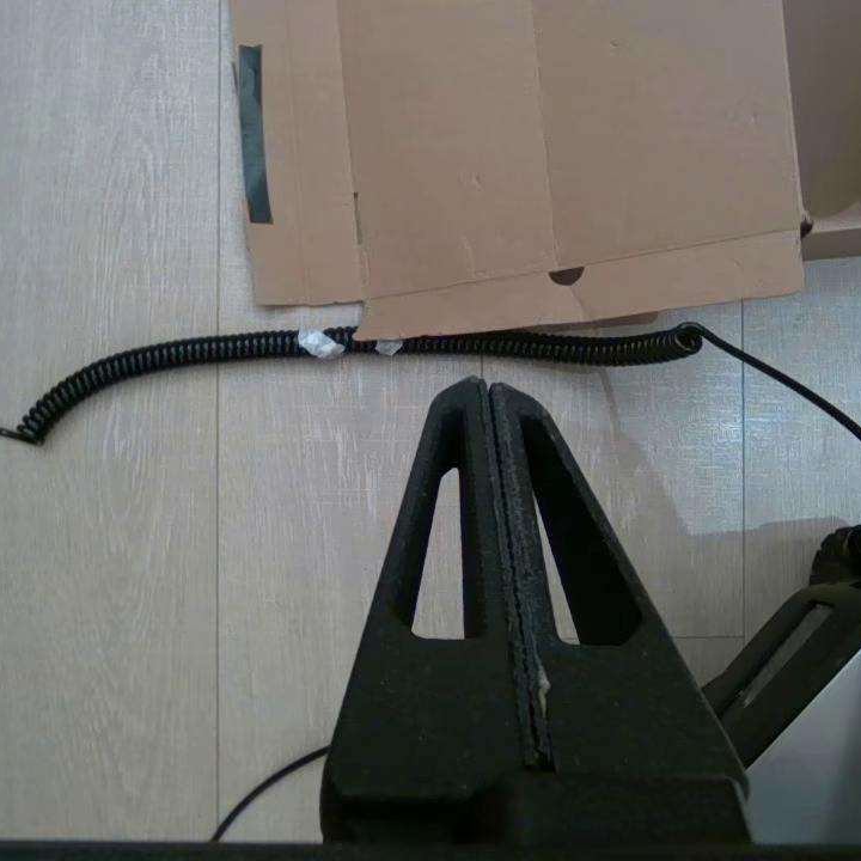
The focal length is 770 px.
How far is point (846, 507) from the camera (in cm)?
59.1
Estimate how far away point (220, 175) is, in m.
0.593
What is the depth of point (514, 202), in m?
0.547
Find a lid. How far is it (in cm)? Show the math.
Position in the image: (562, 144)
Opposite edges: (244, 169), (799, 169)
Span in pixels = 799 - 244 = 555 px
Real span ~ 39.0 cm
Distance from the camera = focal length * real span / span in pixels = 770 * 39.0 / 555 = 54.1 cm
